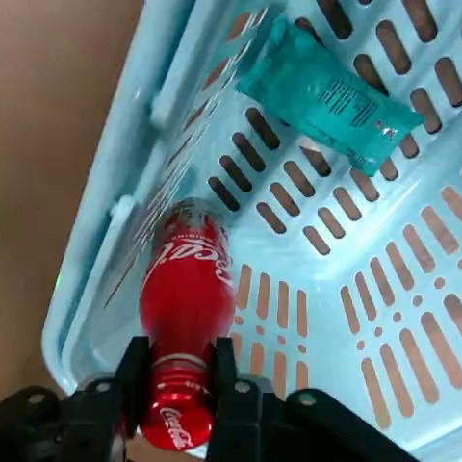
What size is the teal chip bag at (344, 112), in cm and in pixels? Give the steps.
Actual span ≈ 11.5 cm
Endpoints: (264, 54), (394, 148)
Span in the image = √((394 - 264)² + (148 - 54)²) = 160 px
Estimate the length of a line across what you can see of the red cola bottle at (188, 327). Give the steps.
Actual span ≈ 3.7 cm
Endpoints: (141, 319), (223, 334)
Span in the image = √((223 - 141)² + (334 - 319)²) = 83 px
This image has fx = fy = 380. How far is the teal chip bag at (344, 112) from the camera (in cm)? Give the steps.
Distance from the camera = focal length × actual span / span in the image = 380 × 11.5 / 160 = 27.3 cm
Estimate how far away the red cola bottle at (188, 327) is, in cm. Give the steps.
Distance from the camera = focal length × actual span / span in the image = 380 × 3.7 / 83 = 16.9 cm
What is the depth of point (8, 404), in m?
0.101
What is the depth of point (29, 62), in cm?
28.8
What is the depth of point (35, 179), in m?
0.348
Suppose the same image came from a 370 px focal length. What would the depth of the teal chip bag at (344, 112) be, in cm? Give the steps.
Distance from the camera = focal length × actual span / span in the image = 370 × 11.5 / 160 = 26.6 cm
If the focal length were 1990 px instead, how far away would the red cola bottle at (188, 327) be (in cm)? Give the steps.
Distance from the camera = focal length × actual span / span in the image = 1990 × 3.7 / 83 = 88.7 cm
